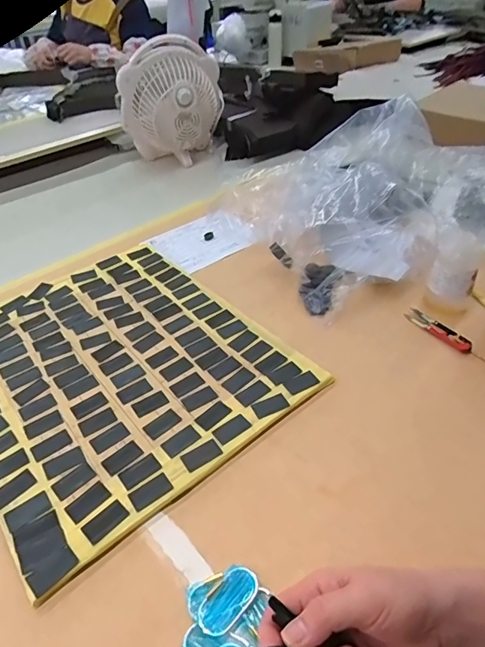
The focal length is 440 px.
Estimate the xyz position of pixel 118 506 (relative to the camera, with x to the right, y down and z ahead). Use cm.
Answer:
(-12.4, 18.4, 43.7)

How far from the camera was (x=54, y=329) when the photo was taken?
0.649 m

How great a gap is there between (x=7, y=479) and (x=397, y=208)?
69.5 centimetres

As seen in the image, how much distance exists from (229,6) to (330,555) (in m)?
2.585

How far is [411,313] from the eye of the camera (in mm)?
656

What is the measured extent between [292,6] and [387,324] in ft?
6.572

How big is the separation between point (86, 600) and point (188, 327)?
0.359m

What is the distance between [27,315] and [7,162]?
563 mm

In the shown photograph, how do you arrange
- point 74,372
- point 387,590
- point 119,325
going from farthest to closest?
1. point 119,325
2. point 74,372
3. point 387,590

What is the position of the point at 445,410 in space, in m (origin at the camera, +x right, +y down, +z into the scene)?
(0.240, 0.103, 0.521)

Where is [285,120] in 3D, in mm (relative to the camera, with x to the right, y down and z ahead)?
(117, -549, 1190)

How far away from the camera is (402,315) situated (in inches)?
25.90

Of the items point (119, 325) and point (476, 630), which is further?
point (119, 325)

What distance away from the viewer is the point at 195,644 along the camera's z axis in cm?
35.0

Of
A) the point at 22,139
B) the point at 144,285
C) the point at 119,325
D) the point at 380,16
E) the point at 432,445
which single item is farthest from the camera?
the point at 380,16

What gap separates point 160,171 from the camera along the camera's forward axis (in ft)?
3.869

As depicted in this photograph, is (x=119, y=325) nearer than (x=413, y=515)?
No

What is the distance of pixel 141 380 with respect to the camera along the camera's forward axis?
567 millimetres

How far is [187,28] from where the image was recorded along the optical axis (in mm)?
2317

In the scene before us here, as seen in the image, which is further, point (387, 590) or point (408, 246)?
point (408, 246)

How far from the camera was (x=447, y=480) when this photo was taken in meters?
0.452

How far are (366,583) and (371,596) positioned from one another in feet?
0.042

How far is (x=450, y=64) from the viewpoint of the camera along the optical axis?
1809 mm
